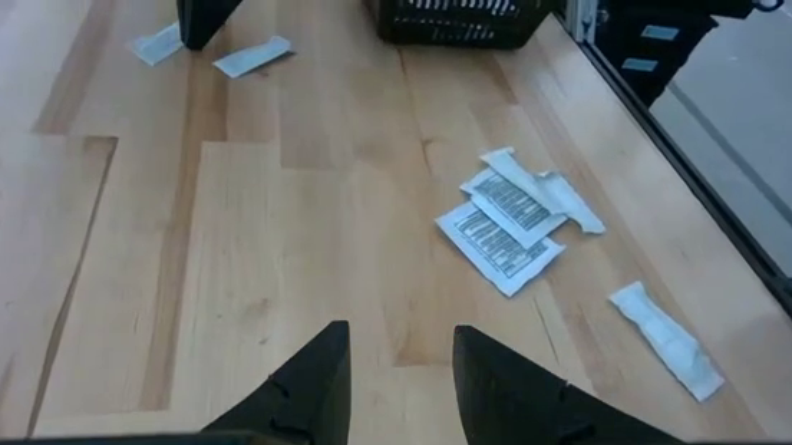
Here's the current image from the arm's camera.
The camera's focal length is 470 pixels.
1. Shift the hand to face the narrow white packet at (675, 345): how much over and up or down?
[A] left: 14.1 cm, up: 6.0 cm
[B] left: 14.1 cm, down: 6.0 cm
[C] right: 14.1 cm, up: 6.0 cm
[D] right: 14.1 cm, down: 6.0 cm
[D]
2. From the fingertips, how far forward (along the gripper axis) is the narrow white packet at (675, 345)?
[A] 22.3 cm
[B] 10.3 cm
[B]
